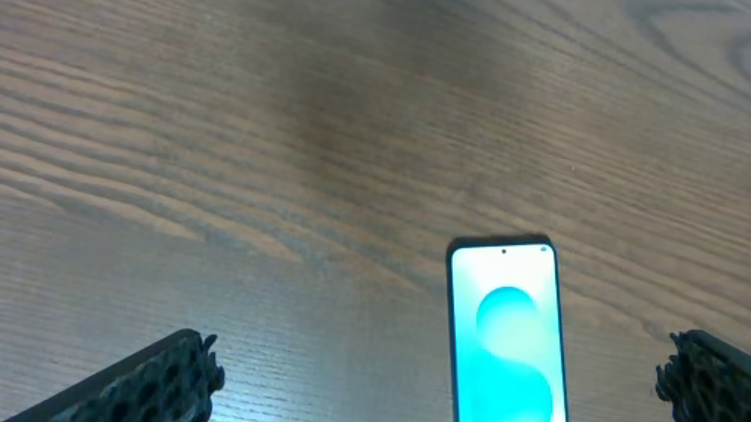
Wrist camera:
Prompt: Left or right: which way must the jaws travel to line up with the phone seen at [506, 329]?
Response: right

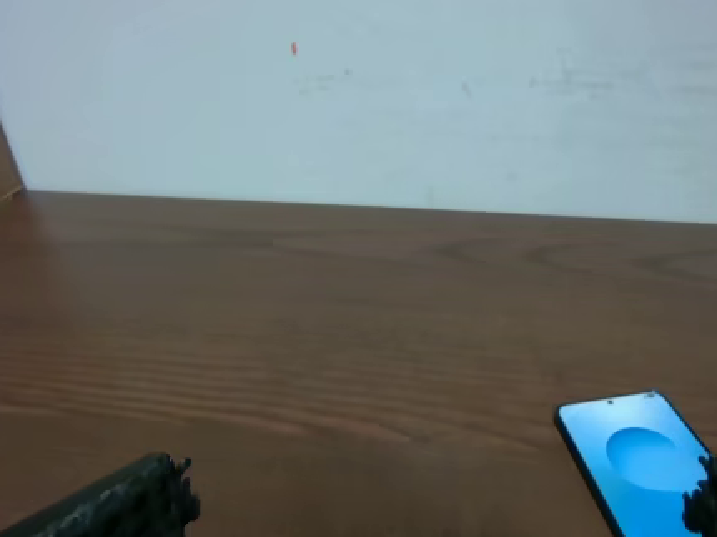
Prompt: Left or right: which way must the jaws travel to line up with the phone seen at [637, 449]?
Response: right

